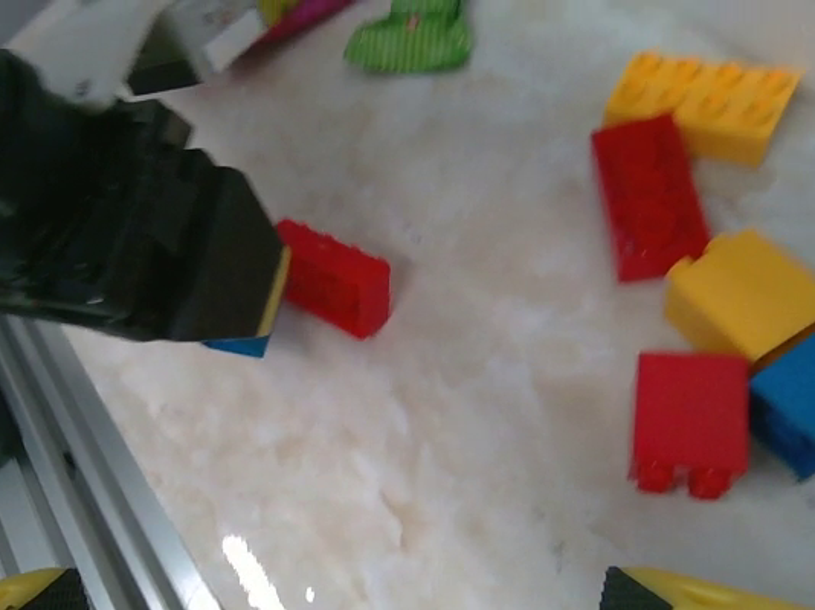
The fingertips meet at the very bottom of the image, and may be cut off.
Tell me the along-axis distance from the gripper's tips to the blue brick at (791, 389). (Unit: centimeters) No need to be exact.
9 centimeters.
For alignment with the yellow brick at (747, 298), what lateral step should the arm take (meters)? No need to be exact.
Right: 0.13 meters.
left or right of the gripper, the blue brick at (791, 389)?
Right.
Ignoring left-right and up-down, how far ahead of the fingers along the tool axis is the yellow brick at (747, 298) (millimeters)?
117 millimeters.
